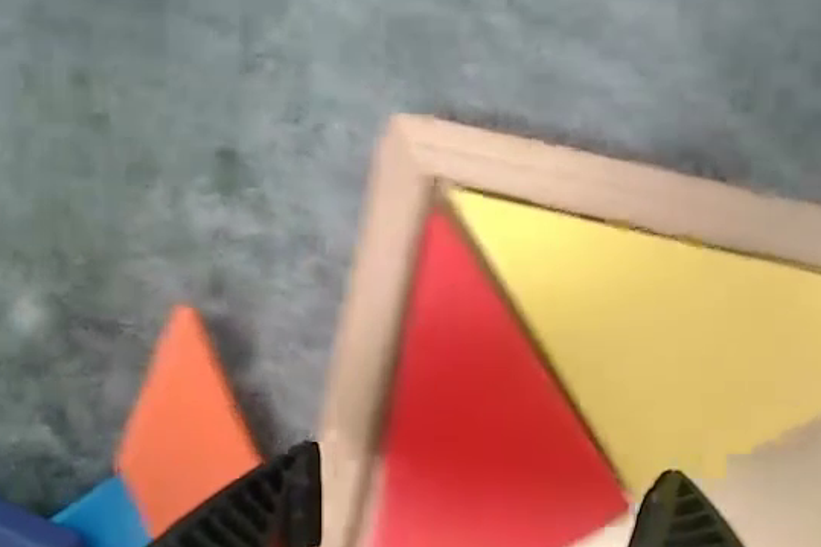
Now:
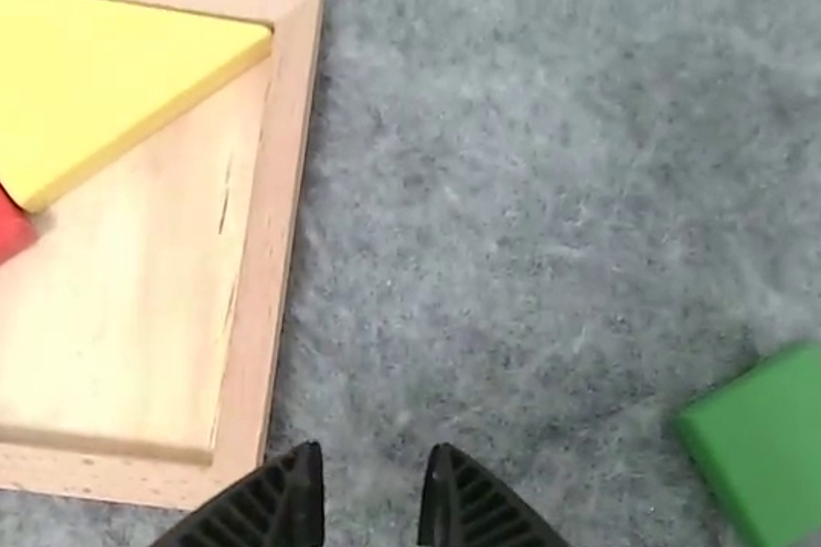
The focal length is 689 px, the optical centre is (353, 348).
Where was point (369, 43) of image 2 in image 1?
out of view
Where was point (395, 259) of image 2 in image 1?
out of view
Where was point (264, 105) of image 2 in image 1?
out of view
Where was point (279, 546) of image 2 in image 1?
on the gripper
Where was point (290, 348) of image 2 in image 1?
out of view
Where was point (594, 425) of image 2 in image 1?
out of view
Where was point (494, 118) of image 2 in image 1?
out of view
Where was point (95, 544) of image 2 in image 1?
out of view
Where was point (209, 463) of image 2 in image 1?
out of view
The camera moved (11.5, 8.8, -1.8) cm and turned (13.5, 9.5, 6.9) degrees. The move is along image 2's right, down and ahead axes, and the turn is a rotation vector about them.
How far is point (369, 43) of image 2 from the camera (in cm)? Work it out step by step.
Match in image 1: out of view, so can't triangulate
Depth ≈ 17.2 cm
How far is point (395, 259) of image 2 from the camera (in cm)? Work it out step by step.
Match in image 1: out of view, so can't triangulate
Depth ≈ 16.7 cm
